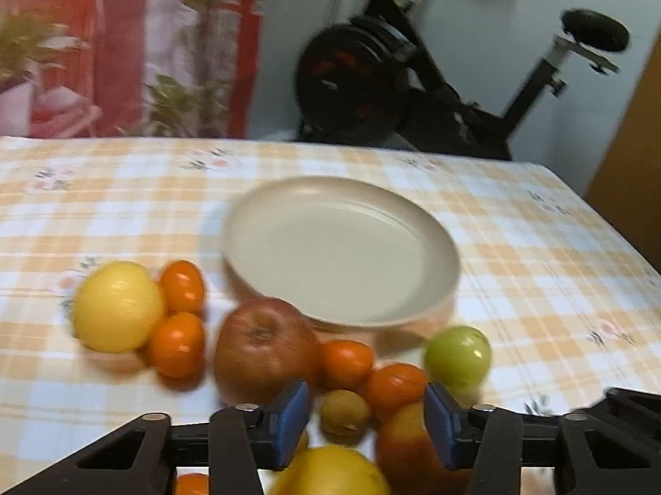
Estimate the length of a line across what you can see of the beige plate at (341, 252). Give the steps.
True span ≈ 19.1 cm
Opposite edges: (225, 230), (458, 274)
Span in the image = √((458 - 225)² + (274 - 230)²) = 237 px
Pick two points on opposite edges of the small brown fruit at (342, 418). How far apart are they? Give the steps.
True span ≈ 3.0 cm
Opposite edges: (318, 418), (371, 418)
Span in the image = 371 - 318 = 53 px
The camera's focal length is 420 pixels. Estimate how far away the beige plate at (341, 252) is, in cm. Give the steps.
Distance = focal length · true span / span in the image = 420 · 19.1 / 237 = 33.8 cm
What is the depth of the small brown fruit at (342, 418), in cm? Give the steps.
Distance = focal length · true span / span in the image = 420 · 3.0 / 53 = 23.8 cm
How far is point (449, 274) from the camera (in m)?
0.342
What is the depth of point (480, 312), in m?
0.346
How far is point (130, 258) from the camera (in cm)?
30.6
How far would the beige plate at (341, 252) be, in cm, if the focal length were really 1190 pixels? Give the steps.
Distance = focal length · true span / span in the image = 1190 · 19.1 / 237 = 95.9 cm
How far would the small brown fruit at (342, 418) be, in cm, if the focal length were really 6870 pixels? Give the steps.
Distance = focal length · true span / span in the image = 6870 · 3.0 / 53 = 388.9 cm
